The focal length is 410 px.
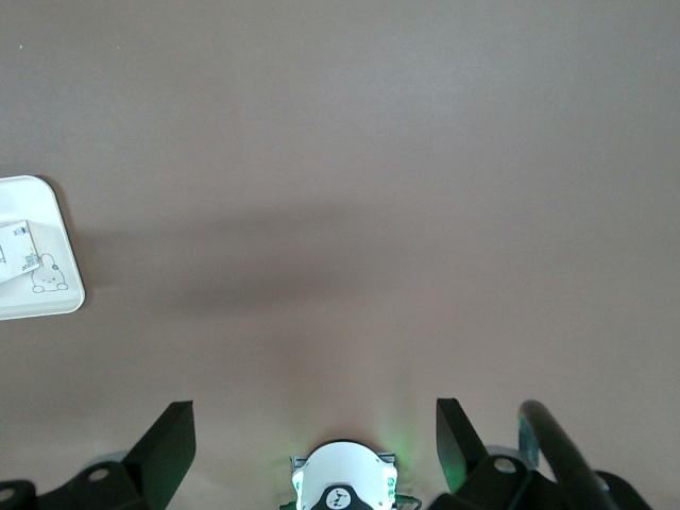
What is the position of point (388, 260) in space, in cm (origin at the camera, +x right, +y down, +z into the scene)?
(7.0, 0.6, 62.8)

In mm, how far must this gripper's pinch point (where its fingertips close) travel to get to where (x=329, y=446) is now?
621

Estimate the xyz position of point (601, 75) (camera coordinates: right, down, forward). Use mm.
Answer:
(346, -242, 544)

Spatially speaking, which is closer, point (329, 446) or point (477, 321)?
point (477, 321)

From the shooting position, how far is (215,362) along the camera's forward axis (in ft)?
2.26

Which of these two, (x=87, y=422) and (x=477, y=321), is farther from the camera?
(x=87, y=422)

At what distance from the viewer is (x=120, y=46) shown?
1.816 feet

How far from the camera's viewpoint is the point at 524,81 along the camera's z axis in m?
0.55

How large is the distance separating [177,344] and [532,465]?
0.58 m

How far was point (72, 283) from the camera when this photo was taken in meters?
0.65

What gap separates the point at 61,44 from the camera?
55.6 cm

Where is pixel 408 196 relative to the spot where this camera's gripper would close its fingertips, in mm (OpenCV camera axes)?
(107, -148, 435)

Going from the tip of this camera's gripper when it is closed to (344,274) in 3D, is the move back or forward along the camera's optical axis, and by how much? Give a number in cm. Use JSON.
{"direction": "forward", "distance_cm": 47.3}

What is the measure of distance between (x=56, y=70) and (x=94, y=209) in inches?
7.71

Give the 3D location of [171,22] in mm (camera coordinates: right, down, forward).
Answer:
(-228, -312, 543)

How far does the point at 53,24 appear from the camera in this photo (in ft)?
1.80

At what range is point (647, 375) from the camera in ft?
2.19

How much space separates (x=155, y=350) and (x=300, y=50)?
52.2 centimetres

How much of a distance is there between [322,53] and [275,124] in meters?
0.11

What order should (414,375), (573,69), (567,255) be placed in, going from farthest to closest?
(414,375)
(567,255)
(573,69)

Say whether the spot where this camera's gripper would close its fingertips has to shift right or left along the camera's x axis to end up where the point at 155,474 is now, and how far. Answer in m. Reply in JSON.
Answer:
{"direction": "left", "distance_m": 0.044}

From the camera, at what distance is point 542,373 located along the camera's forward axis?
2.213 feet

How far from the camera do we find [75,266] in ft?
2.11

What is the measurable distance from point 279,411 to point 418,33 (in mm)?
626

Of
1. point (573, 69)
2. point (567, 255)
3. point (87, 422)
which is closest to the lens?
point (573, 69)

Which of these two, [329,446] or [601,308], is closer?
[601,308]

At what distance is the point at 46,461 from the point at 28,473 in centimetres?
4.8
